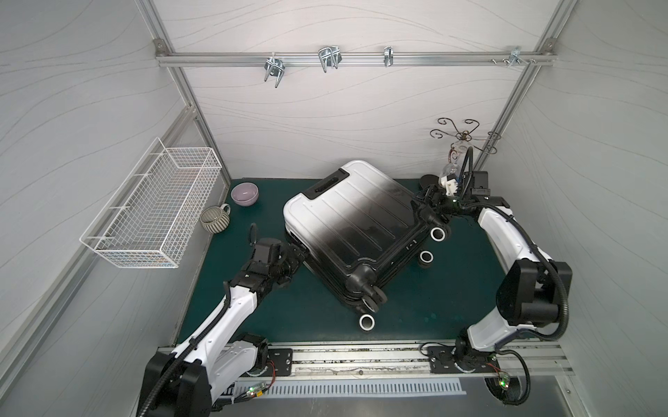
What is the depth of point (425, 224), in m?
0.813
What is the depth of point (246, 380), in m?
0.717
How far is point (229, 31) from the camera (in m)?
0.790
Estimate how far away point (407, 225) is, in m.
0.800
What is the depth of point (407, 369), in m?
0.741
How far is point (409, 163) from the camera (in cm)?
122.4
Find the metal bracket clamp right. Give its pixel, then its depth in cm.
(516, 56), 78.3 cm
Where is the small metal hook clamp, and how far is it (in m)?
(388, 59), 0.796 m
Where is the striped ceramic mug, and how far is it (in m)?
(213, 218), 1.068 m
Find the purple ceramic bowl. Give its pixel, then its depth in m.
(244, 194), 1.146 m
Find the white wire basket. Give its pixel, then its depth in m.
(149, 219), 0.696 m
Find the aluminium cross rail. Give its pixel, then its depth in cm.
(162, 59), 78.4 cm
